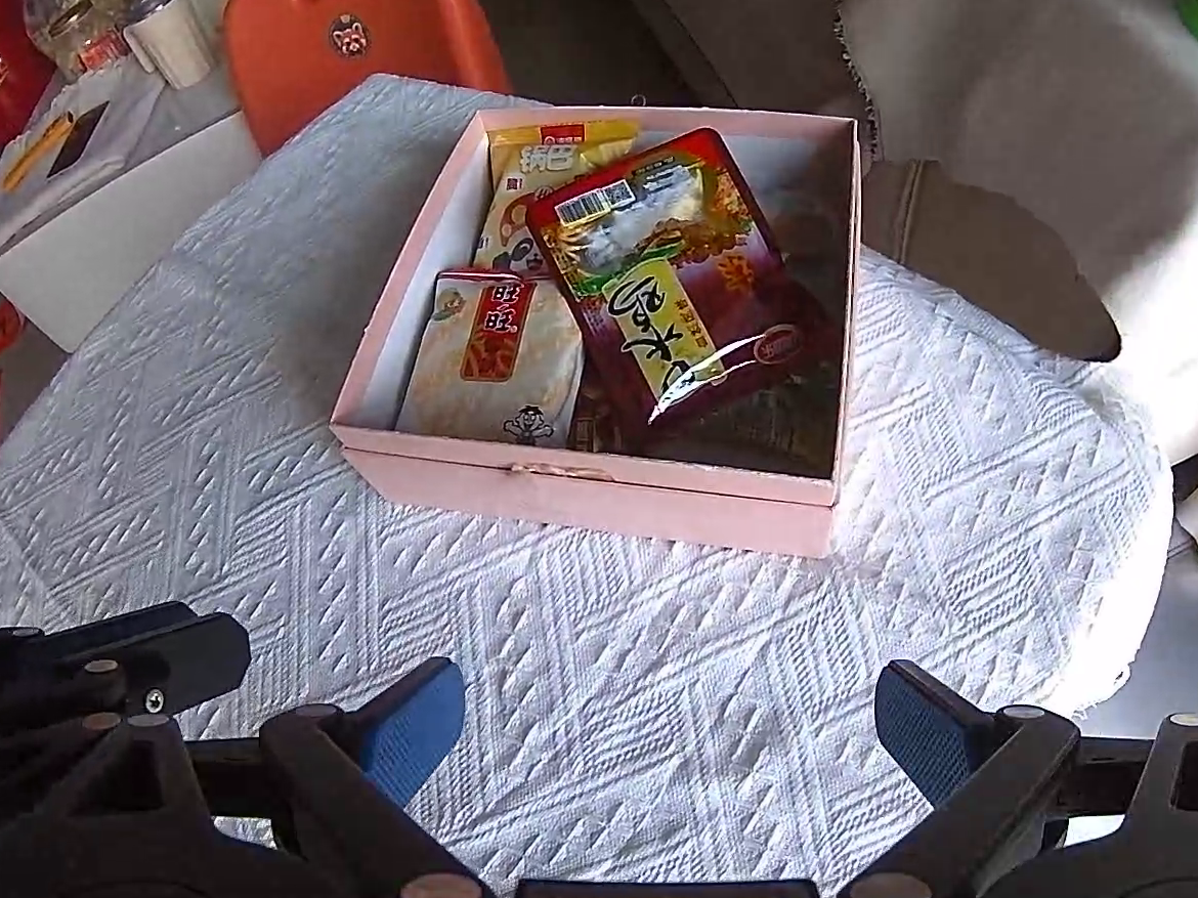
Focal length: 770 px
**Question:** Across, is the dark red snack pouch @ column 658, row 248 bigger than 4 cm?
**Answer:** Yes

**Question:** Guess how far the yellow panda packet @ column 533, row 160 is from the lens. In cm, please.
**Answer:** 35.5

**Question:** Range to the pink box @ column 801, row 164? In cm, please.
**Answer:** 35.3

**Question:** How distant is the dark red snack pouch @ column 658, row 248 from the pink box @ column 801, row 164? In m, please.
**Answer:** 0.100

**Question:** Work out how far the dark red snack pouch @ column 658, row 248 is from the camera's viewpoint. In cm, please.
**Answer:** 31.5

